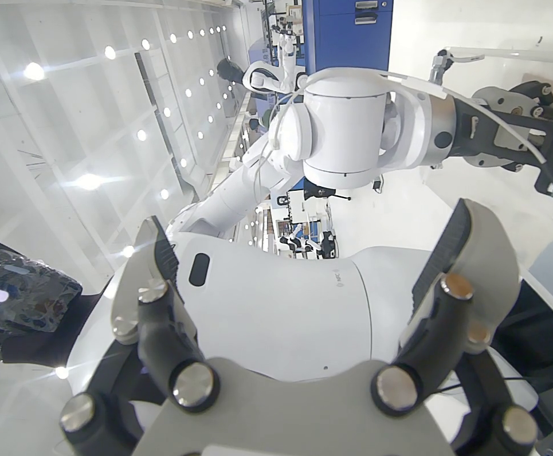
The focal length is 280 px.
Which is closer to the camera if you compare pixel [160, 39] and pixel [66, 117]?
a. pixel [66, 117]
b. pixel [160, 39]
a
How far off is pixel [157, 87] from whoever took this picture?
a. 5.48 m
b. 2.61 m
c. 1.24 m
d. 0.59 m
a
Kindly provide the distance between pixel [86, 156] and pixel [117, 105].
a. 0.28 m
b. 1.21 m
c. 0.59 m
b
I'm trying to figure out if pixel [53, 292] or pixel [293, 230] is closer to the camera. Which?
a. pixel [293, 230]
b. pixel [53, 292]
b
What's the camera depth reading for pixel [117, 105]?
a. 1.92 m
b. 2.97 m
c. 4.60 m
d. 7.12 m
c
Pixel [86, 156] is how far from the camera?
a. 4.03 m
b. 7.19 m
a
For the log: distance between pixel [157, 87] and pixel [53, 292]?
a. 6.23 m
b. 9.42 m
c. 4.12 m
a
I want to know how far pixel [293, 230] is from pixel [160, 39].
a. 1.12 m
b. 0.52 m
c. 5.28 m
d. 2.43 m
c
